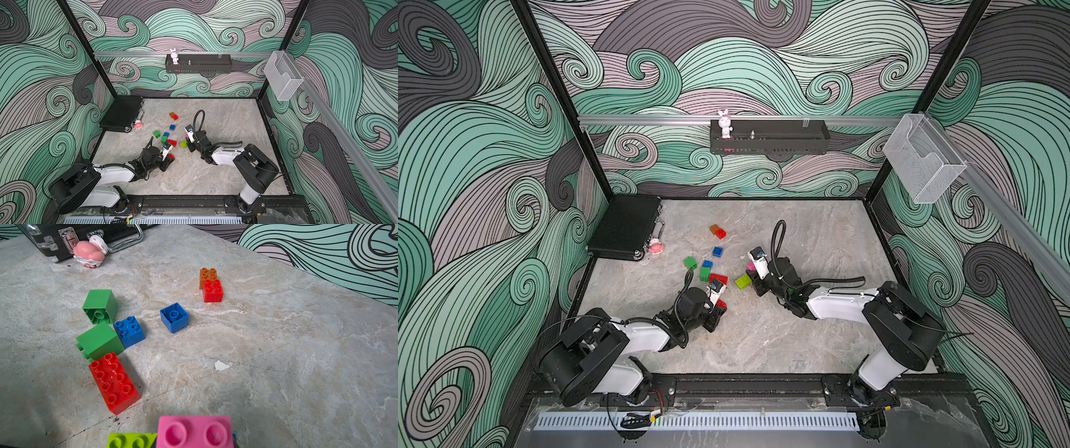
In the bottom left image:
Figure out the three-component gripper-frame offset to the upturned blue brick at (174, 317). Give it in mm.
left 27 mm, up 25 mm and forward 169 mm
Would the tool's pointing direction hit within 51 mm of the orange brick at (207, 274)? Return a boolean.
false
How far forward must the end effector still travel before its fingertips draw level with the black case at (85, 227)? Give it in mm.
335 mm
